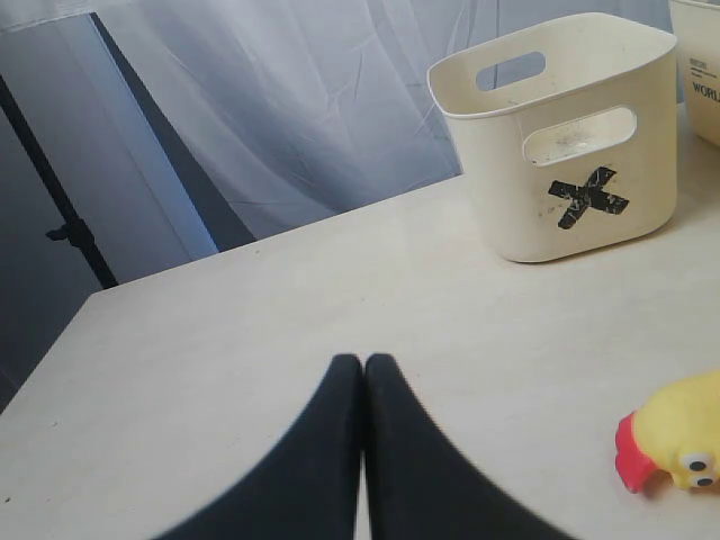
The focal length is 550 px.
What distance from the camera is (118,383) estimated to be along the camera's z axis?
1.745 feet

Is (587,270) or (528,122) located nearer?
(528,122)

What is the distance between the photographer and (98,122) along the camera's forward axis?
94.9cm

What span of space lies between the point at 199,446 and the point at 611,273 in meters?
0.340

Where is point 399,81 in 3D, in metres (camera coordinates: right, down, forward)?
(0.059, -0.228, 0.777)

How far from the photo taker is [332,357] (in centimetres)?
45.6

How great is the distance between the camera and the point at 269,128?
2.844 feet

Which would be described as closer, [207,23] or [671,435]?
[671,435]

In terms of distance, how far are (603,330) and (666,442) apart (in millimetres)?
122

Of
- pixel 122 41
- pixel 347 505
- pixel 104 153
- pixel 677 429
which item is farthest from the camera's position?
pixel 104 153

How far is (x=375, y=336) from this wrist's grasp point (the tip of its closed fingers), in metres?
0.344

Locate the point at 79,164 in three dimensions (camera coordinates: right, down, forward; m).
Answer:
(-0.484, -0.139, 0.970)

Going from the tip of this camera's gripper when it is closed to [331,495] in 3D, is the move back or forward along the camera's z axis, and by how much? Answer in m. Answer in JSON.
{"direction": "back", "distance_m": 0.053}

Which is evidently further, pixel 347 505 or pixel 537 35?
pixel 537 35

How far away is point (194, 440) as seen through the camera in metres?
0.425

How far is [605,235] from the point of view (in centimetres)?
45.2

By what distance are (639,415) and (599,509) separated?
0.052 m

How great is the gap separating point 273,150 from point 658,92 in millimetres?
619

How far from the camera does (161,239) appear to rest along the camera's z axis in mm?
1091

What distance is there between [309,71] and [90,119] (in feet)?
1.365

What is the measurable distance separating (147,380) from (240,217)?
506 mm

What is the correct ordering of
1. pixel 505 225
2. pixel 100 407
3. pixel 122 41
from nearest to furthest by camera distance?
pixel 505 225
pixel 100 407
pixel 122 41

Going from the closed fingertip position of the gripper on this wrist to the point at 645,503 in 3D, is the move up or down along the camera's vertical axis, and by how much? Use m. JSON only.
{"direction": "down", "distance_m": 0.096}

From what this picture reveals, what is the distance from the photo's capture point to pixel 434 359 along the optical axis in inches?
16.30

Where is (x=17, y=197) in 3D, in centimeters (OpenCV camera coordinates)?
(-51.7, -7.2, 84.9)

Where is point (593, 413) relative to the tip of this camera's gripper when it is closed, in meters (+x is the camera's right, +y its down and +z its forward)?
(0.137, 0.068, 0.210)

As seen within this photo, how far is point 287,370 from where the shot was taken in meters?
0.461
